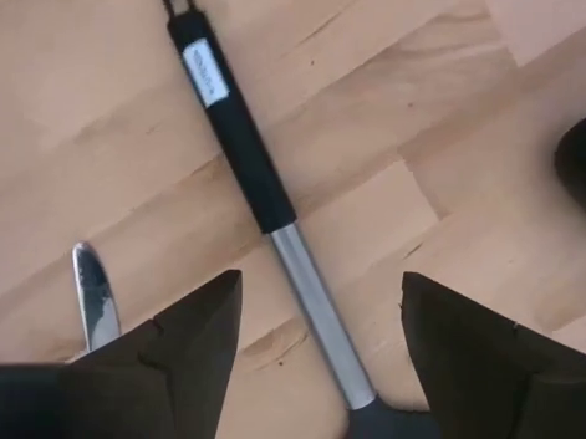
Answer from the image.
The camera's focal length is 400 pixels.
Operator: Any idea how wide the silver shaft at (x=306, y=279) is?
Robot: 15 mm
Operator: I need the actual distance from the silver shaft at (x=306, y=279) to the black utensil handle at (x=192, y=35), not the on-screen one.
Robot: 125 mm
